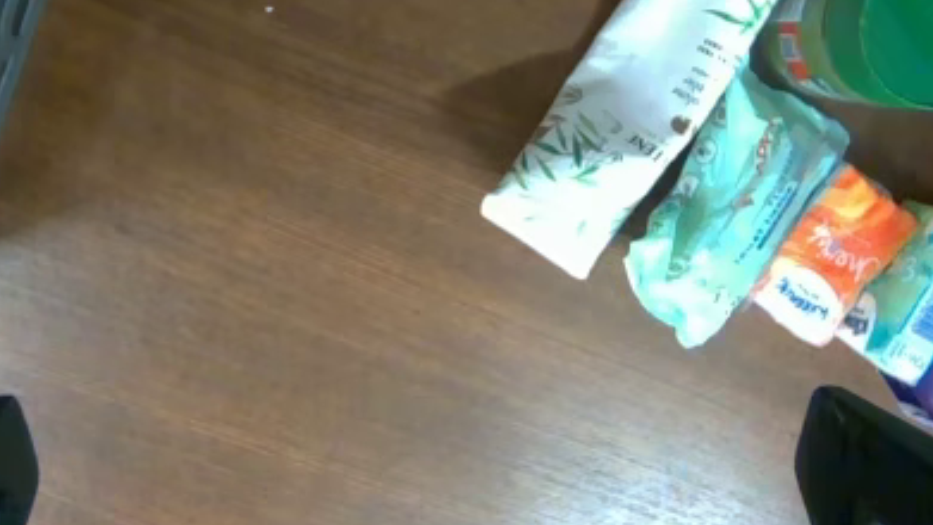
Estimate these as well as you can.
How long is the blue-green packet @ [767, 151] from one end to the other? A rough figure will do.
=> Roughly 12cm
